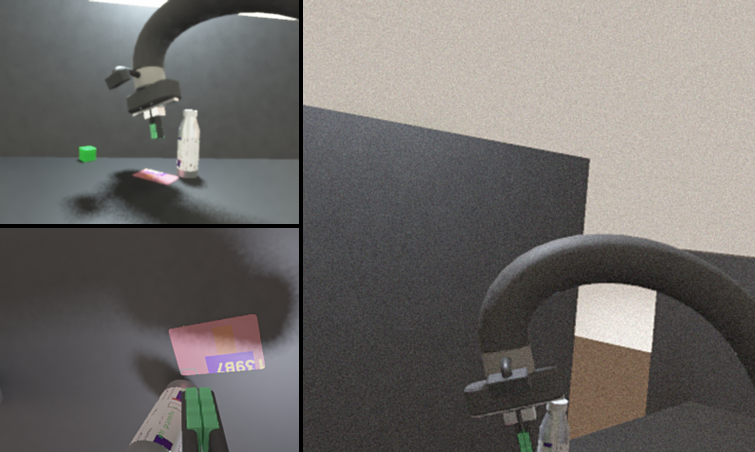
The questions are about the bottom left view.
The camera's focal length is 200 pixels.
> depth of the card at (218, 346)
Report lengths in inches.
The card at (218, 346) sits about 7.4 in away.
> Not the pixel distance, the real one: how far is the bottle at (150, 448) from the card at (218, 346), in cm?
They're about 10.6 cm apart.
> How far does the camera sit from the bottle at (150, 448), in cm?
Looks like 14.5 cm.
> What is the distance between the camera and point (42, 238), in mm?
The depth is 236 mm.
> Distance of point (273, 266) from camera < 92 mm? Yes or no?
No
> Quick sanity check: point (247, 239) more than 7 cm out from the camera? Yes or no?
Yes
